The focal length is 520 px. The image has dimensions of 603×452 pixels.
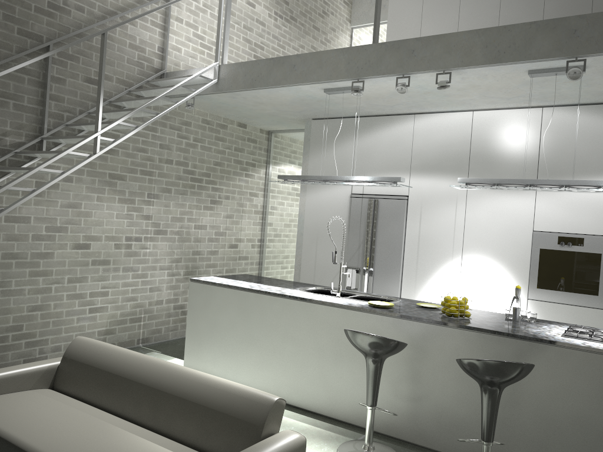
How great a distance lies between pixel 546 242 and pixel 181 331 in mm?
4493

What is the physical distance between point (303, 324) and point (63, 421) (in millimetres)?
2122

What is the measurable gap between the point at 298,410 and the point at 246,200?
3.83 meters

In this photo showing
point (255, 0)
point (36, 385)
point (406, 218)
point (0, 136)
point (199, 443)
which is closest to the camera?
point (199, 443)

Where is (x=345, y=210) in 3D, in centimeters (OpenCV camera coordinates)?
(56, -20, 654)

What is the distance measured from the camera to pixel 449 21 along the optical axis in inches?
317

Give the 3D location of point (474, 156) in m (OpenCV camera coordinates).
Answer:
(1.88, -0.75, 5.68)

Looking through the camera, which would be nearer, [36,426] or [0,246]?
[36,426]

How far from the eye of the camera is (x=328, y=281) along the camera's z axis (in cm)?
665

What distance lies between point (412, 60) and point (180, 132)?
324cm

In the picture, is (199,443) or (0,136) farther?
(0,136)

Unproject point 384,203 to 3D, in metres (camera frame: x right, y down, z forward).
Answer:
(0.98, -0.27, 6.21)

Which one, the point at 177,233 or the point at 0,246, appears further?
the point at 177,233

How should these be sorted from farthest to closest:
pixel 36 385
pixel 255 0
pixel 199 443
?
pixel 255 0 > pixel 36 385 > pixel 199 443

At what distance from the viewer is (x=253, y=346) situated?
4.87 metres

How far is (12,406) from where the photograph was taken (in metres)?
3.12

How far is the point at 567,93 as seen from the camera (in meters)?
4.82

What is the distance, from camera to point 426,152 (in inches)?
235

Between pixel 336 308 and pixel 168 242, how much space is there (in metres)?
2.94

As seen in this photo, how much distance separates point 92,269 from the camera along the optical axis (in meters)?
5.66

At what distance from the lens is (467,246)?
569 cm

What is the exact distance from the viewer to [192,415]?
2.91 metres

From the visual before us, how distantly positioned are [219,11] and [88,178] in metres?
2.31
